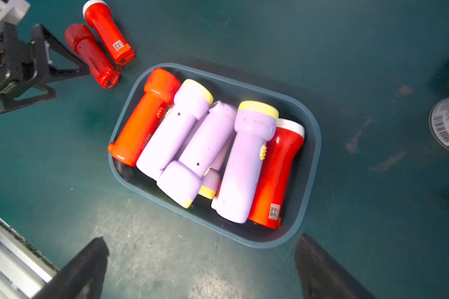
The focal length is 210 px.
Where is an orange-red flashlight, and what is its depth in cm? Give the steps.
Pixel: (143, 120)
Endpoints: (119, 161), (170, 73)
Apparent size = √((170 - 119)² + (161 - 73)²) = 102 px
Real size ≈ 12.2 cm
Depth = focal length × real size / apparent size = 210 × 12.2 / 102 = 25.1 cm
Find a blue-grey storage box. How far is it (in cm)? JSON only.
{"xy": [314, 149], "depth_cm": 23.9}
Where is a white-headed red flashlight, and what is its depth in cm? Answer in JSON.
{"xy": [278, 172], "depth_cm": 25.0}
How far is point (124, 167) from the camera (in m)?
0.276
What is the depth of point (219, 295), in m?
0.277
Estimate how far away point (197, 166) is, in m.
0.243
